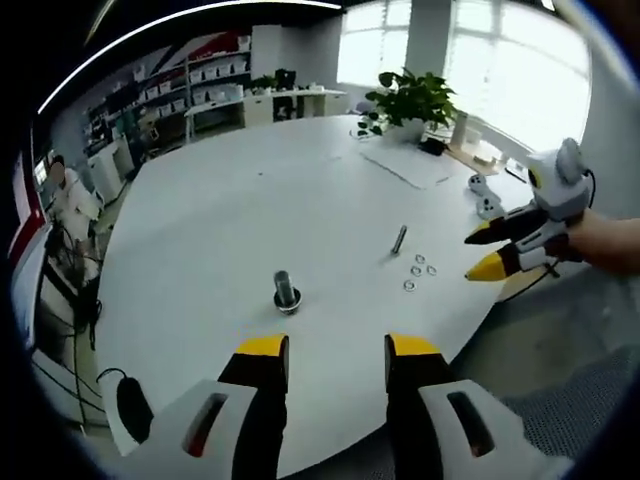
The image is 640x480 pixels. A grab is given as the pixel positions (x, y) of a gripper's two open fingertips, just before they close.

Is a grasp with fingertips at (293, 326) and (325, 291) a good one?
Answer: No

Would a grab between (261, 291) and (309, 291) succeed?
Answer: Yes

